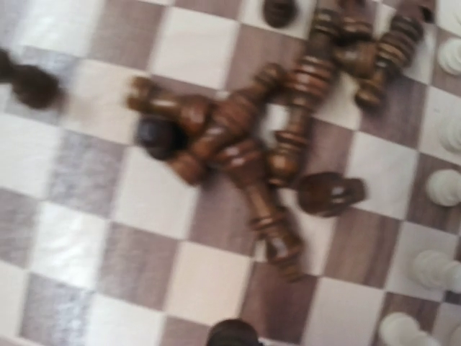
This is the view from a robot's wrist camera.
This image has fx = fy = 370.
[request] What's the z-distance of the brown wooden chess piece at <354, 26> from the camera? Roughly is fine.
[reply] 13 cm.
